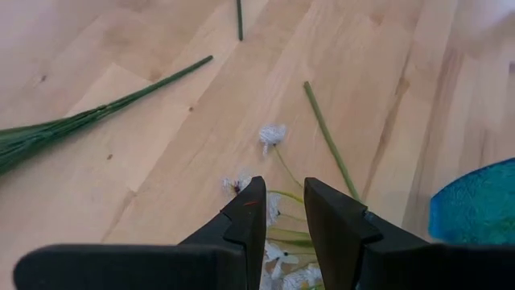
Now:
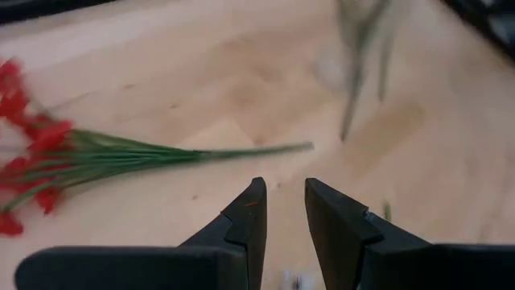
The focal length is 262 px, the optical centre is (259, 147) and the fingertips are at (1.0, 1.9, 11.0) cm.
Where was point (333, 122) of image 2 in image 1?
[228, 25]
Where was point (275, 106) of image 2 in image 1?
[158, 34]
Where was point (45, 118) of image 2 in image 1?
out of view
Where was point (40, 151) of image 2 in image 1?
out of view
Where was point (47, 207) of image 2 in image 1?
out of view
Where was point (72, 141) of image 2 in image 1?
out of view
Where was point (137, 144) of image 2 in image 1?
[19, 131]
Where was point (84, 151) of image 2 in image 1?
out of view
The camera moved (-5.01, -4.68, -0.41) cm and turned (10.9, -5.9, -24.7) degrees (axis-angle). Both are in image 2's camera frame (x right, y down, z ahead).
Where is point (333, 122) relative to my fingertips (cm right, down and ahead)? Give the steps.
Same point in image 1: (228, 25)
Lens distortion: small
Without the rotation = (228, 25) rotated by (-10.9, 5.9, 24.7) degrees = (296, 84)
Shift in y = 84 - 122 = -38 px
Pixels from centre = 84 - 147 = -63 px
Depth = (focal length · move down - pixels from centre · move ahead) / shift = (262 · (-4.68) - (-63) · (-0.41)) / (-38) = (-1226.16 - 25.83) / (-38) = -1251.99 / (-38) = 32.9 cm
Right of the camera = (x - centre x) · depth / focal length = (333 - 259) · 32.9 / 262 = 9.3 cm
Down from the camera = (y - centre y) · depth / focal length = (122 - 147) · 32.9 / 262 = -3.1 cm
From the fingertips = (right, down, depth) - fingertips = (9.3, -3.1, 32.9) - (1.0, 1.9, 11.0) = (8.3, -5.0, 21.9) cm
Between the fingers? no
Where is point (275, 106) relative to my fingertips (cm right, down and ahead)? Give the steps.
Same point in image 1: (158, 34)
Lens distortion: small
Without the rotation = (158, 34) rotated by (-10.9, 5.9, 24.7) degrees = (234, 67)
Shift in x = 234 - 275 = -41 px
Pixels from centre = 234 - 259 = -25 px
Depth = (focal length · move right - pixels from centre · move ahead) / shift = (262 · (-5.01) - (-25) · (-0.41)) / (-41) = (-1312.62 - 10.25) / (-41) = -1322.87 / (-41) = 32.3 cm
Right of the camera = (x - centre x) · depth / focal length = (275 - 259) · 32.3 / 262 = 2.0 cm
Down from the camera = (y - centre y) · depth / focal length = (106 - 147) · 32.3 / 262 = -5.1 cm
From the fingertips = (right, down, depth) - fingertips = (2.0, -5.1, 32.3) - (1.0, 1.9, 11.0) = (1.0, -7.0, 21.3) cm
Between the fingers? no
